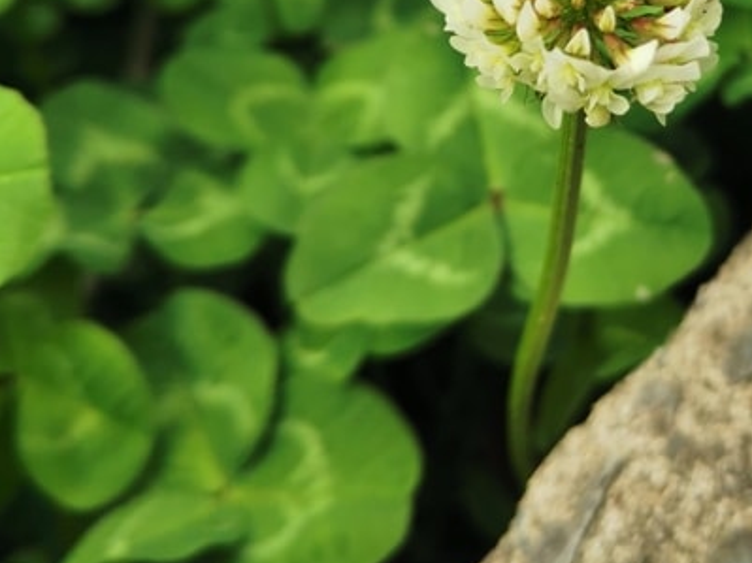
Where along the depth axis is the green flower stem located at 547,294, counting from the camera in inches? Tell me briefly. Close to 6.9 in.
